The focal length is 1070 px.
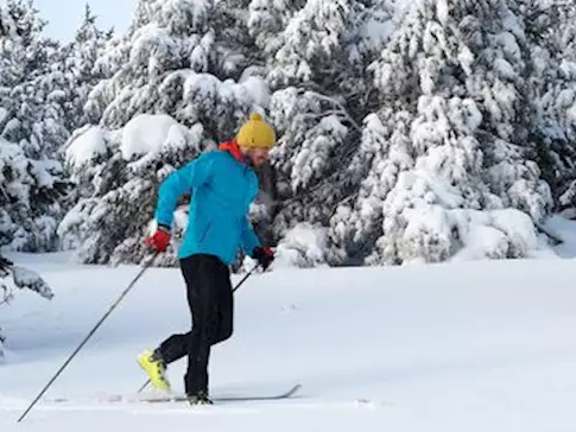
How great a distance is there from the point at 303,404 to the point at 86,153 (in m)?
17.4

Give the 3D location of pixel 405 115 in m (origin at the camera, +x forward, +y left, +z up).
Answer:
(25.01, -2.74, 2.35)

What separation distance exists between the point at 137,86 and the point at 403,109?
6394 millimetres

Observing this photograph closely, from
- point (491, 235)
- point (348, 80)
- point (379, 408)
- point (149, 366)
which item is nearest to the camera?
point (379, 408)

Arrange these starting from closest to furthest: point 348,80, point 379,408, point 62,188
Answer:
point 379,408 < point 62,188 < point 348,80

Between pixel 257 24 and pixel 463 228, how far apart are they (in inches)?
288

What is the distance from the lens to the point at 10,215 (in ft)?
41.8

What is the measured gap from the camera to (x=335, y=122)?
2548 cm

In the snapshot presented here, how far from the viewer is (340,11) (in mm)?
24484

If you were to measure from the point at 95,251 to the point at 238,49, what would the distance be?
611cm

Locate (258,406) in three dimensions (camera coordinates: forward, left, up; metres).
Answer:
(6.66, 0.18, -1.15)

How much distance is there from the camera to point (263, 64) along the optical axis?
86.7ft

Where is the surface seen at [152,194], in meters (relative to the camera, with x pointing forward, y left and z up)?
(24.89, 3.15, 0.51)

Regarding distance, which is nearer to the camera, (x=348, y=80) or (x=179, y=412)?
(x=179, y=412)

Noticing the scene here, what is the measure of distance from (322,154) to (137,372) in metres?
16.0

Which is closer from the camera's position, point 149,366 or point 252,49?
point 149,366

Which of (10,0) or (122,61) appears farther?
(122,61)

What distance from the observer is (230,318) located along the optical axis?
7390mm

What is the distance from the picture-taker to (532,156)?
26922 mm

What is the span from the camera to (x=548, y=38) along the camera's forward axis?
3434 cm

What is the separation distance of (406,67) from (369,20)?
1.92 m

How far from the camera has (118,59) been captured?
26.4 m

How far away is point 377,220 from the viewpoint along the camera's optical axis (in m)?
24.6
